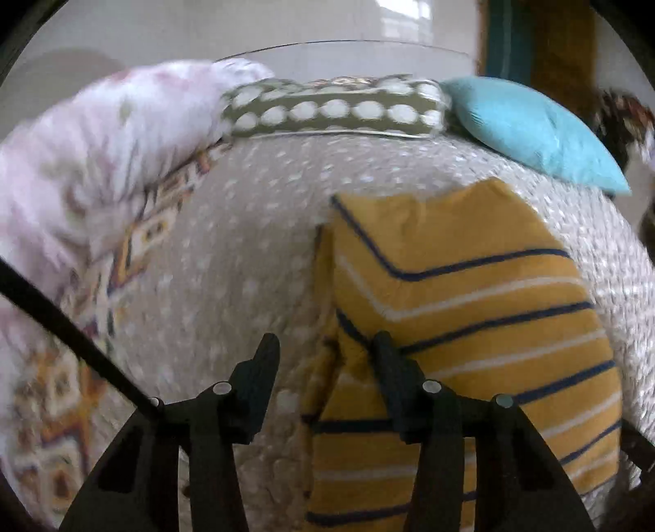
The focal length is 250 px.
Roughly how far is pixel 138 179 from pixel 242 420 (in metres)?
0.40

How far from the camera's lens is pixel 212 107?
364 millimetres

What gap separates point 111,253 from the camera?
0.26 metres

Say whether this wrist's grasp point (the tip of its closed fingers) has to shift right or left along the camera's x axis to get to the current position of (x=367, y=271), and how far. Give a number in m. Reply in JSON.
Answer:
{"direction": "right", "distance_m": 0.022}

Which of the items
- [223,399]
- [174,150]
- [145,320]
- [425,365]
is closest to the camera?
[223,399]

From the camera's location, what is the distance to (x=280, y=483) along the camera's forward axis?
0.11m

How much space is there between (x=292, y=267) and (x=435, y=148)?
32.6 centimetres

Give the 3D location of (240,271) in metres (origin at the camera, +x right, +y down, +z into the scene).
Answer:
(-0.074, -0.003, 0.213)

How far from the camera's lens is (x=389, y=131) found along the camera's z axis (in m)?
0.35

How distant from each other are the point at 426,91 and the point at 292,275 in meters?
0.35

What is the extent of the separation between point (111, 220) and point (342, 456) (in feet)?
1.27

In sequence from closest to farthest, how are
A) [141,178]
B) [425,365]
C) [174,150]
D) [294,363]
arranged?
[425,365], [294,363], [141,178], [174,150]

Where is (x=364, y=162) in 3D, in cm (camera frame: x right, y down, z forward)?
(5.5, -15.7, 32.5)

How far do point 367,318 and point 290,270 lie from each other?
4.27 inches

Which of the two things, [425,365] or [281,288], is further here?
[281,288]

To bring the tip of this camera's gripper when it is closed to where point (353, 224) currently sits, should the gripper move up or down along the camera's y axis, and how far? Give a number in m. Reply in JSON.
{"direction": "up", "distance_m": 0.067}

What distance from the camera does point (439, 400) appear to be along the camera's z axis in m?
0.06

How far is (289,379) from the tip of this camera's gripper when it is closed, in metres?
0.05

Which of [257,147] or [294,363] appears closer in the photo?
[294,363]

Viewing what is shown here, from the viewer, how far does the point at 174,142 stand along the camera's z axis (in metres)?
0.32

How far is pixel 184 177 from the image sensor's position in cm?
37.8

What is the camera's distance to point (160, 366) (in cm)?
15.6

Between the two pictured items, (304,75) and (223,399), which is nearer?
(223,399)

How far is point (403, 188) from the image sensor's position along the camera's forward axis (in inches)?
11.14

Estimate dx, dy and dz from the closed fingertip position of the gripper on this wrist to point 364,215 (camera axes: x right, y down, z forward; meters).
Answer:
(0.025, -0.073, 0.029)

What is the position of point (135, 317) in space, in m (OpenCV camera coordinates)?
(-0.177, 0.040, 0.184)

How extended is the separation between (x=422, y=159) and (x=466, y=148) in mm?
121
